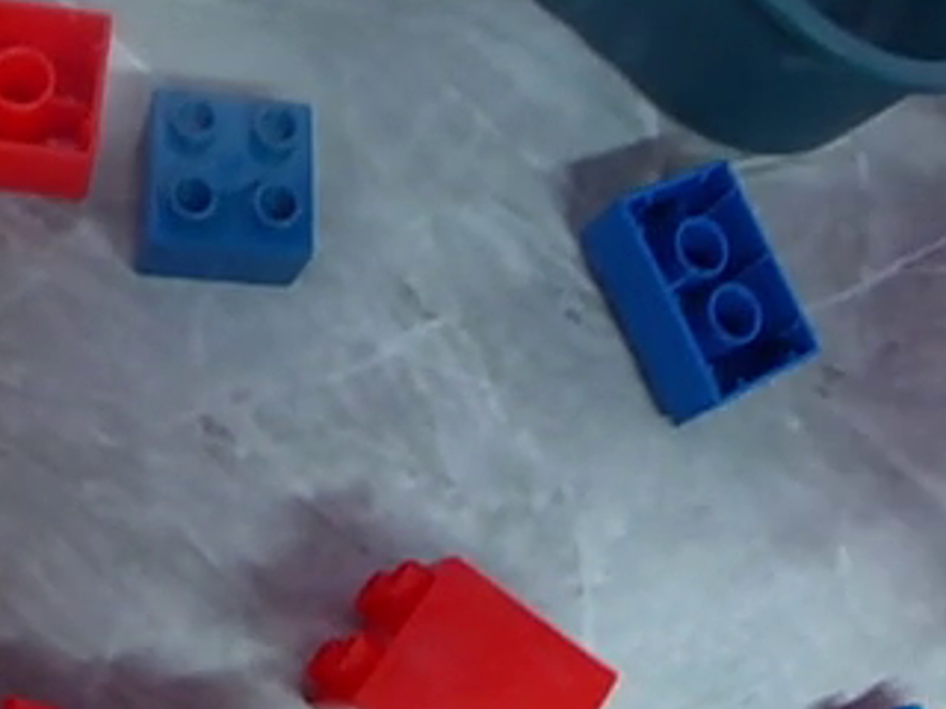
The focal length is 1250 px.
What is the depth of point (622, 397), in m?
0.263
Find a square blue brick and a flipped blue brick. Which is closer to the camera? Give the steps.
Square blue brick: pixel (226, 161), depth ~ 23.5 cm
Flipped blue brick: pixel (693, 285), depth ~ 26.1 cm
Compare the depths: 23.5 < 26.1
Closer to the camera: square blue brick
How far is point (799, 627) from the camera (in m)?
0.253
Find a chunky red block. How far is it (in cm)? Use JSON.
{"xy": [480, 695], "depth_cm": 19.6}
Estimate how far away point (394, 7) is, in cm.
28.5
